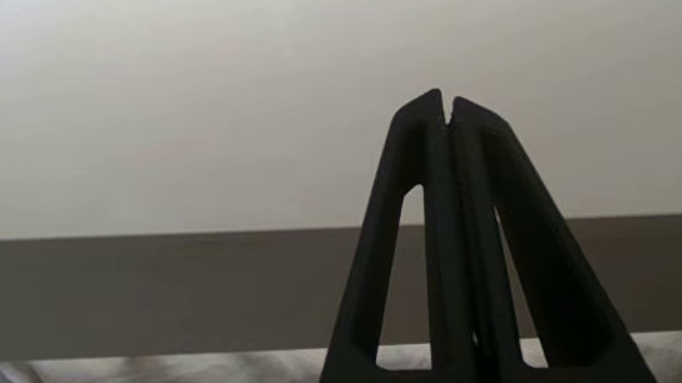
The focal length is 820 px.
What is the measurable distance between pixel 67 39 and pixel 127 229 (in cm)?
15.8

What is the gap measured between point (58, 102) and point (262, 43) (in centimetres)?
11.0

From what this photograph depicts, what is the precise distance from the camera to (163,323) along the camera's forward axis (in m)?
0.40

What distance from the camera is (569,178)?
360 millimetres

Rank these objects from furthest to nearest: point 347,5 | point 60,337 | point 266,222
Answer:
1. point 347,5
2. point 60,337
3. point 266,222

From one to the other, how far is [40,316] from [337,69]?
0.19 metres

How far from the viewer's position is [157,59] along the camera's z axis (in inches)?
17.26

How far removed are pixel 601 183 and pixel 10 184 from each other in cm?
26.5

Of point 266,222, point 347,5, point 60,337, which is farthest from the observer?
point 347,5

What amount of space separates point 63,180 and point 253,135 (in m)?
0.09

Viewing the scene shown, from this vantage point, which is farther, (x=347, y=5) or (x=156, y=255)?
(x=347, y=5)

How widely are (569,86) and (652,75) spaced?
4.5 cm

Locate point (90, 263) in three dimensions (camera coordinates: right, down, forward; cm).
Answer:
(-10.9, 3.1, 36.0)

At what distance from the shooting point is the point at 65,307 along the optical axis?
0.38 m

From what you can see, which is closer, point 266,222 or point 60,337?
point 266,222

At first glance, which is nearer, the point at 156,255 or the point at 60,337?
the point at 156,255

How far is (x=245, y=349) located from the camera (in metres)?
0.42

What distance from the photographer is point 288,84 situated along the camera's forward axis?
418 millimetres

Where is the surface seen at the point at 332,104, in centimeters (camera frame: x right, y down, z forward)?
(-0.4, -4.4, 40.4)

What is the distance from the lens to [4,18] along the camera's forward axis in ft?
1.55

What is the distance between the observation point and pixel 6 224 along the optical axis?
0.36 metres

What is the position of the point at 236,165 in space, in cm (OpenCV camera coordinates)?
(-4.8, -1.2, 37.6)

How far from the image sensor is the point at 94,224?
0.35 meters
